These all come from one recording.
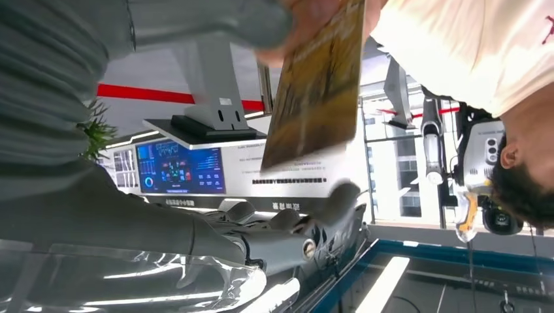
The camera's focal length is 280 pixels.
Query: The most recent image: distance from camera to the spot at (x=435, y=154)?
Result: 1.61 m.
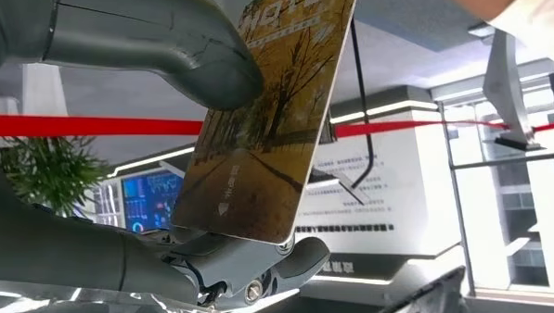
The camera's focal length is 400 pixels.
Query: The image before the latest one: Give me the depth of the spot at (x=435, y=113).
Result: I'd say 1.65 m.
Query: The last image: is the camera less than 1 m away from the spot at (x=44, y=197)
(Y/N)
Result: N
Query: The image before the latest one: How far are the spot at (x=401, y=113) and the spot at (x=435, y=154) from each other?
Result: Roughly 1.78 m in a straight line.
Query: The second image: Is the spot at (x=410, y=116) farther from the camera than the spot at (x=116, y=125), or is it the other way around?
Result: The spot at (x=410, y=116).
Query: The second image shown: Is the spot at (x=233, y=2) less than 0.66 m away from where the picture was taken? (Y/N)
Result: N
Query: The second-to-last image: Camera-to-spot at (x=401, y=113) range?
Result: Depth: 3.24 m.
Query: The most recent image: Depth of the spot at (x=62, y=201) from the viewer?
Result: Looks like 2.65 m.
